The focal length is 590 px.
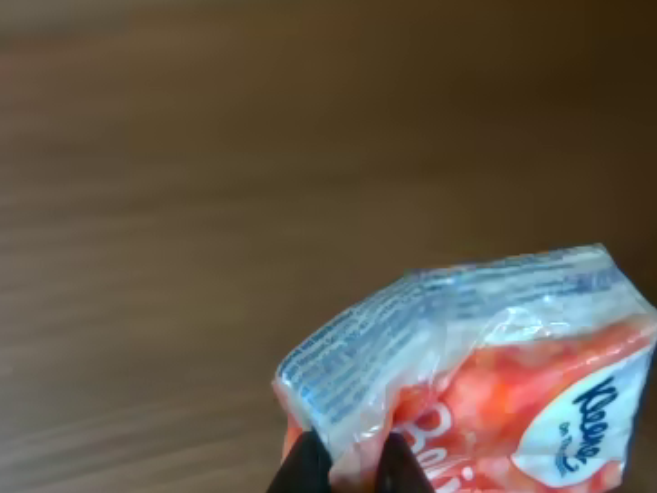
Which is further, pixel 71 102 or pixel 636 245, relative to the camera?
pixel 636 245

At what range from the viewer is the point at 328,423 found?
0.08 metres

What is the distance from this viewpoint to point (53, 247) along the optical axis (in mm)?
314

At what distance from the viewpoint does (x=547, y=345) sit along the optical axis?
0.09 metres

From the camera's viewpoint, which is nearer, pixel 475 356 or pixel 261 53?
pixel 475 356

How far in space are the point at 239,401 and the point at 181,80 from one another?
0.18 meters

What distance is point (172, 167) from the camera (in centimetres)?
33.3

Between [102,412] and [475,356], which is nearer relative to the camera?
[475,356]

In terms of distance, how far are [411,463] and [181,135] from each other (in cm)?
29.0

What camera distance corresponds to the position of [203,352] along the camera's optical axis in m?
0.31

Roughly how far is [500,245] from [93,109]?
24.7cm

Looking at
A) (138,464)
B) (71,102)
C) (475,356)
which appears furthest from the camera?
(71,102)

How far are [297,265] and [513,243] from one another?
0.13 m

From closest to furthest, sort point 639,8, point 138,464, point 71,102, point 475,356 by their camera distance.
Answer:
point 475,356 → point 138,464 → point 71,102 → point 639,8

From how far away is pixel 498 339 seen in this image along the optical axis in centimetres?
9.3

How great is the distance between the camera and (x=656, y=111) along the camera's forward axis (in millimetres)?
387

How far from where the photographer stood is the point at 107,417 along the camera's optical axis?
29.6 cm

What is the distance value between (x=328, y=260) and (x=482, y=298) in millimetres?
235

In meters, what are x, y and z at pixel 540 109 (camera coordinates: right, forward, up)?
(0.138, 0.375, 0.089)

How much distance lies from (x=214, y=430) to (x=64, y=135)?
0.18 m

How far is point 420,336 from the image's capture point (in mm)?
93

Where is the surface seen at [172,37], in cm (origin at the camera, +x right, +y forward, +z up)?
(-9.2, 35.2, 12.4)

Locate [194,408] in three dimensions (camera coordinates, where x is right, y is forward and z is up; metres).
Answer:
(-0.068, 0.302, -0.083)
